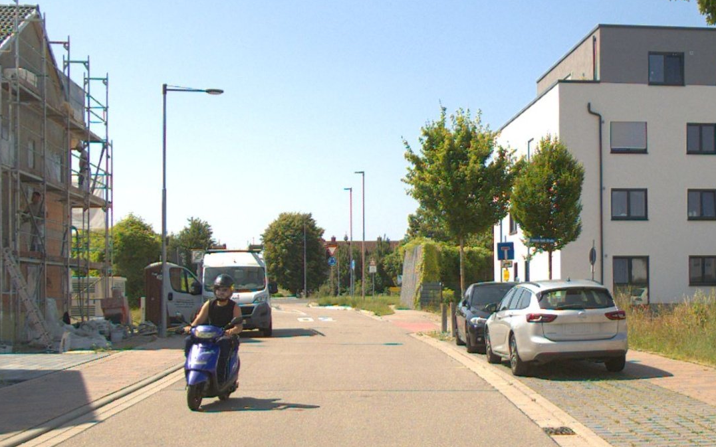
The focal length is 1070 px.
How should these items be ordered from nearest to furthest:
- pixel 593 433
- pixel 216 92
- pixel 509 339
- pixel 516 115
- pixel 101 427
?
pixel 593 433 → pixel 101 427 → pixel 509 339 → pixel 216 92 → pixel 516 115

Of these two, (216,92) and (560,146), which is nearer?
(216,92)

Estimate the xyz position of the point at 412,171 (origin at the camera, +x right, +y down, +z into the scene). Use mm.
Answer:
(1557, -1402, 30630)

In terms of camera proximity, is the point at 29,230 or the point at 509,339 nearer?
the point at 509,339

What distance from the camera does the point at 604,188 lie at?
46.8 m

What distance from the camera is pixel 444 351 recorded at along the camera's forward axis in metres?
23.8

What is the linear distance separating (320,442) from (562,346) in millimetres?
6863

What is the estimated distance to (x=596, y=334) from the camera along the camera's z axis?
53.9 ft

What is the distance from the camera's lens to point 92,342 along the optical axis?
27067 mm

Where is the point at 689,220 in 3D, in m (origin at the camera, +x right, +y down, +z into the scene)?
(14.76, -0.17, 46.90)

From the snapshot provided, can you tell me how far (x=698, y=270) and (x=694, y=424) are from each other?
3777 centimetres

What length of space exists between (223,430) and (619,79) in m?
39.0

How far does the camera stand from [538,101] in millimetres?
50836

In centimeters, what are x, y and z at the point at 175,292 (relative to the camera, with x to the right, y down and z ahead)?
(-527, 194, 3194)

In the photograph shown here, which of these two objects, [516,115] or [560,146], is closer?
[560,146]

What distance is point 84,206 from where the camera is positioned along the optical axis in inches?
1444

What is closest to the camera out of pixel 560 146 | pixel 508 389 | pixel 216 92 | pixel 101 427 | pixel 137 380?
pixel 101 427

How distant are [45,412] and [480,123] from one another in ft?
64.7

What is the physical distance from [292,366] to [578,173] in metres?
20.3

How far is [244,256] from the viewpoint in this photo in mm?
32815

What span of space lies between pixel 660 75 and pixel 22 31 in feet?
101

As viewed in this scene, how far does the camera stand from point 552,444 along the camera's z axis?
1008 cm

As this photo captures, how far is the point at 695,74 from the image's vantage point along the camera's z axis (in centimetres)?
4732
